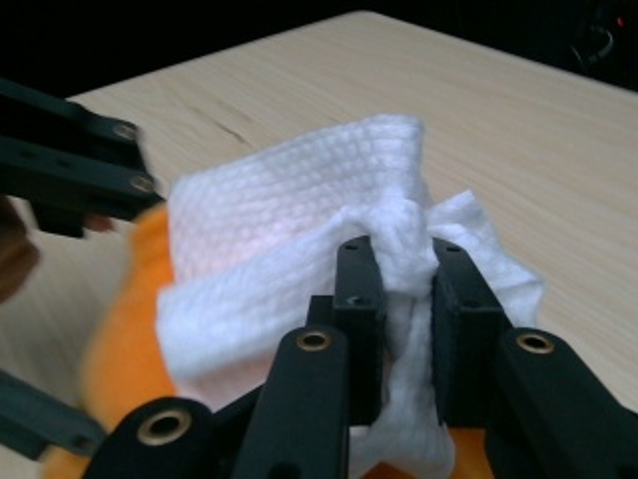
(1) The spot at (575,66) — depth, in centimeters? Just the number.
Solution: 154
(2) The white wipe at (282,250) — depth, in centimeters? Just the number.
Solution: 11
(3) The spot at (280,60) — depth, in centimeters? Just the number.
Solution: 51
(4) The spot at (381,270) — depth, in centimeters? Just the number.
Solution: 9
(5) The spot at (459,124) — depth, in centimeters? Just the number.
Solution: 38
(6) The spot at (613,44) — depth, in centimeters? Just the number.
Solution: 156
